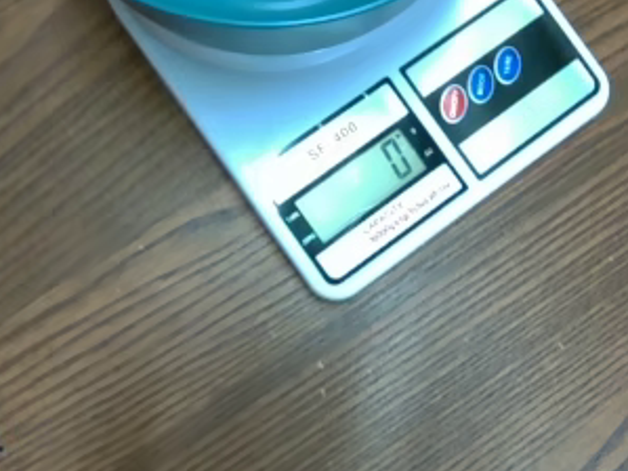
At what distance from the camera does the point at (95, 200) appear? I'd say 11.2 in.
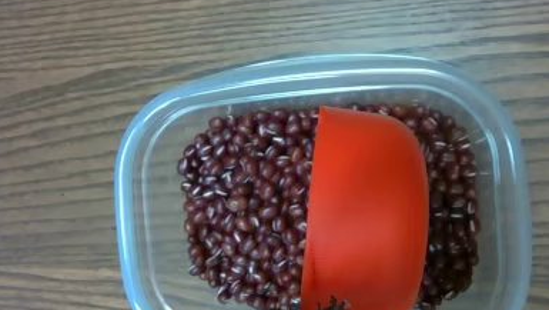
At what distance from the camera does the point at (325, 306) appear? I'd say 4.1 in.
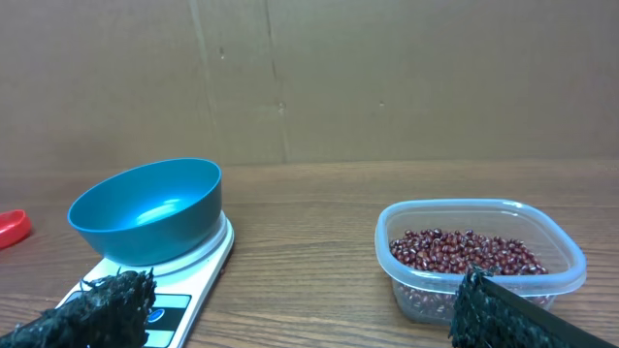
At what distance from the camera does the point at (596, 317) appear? I'd say 10.9 in.
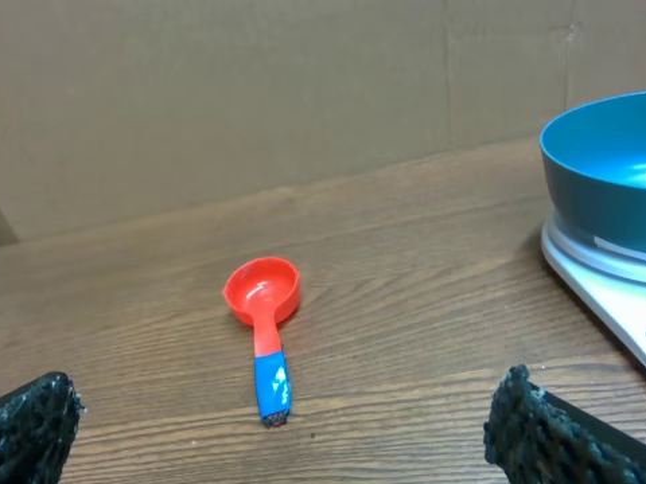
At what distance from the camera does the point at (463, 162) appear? I'd say 22.2 in.
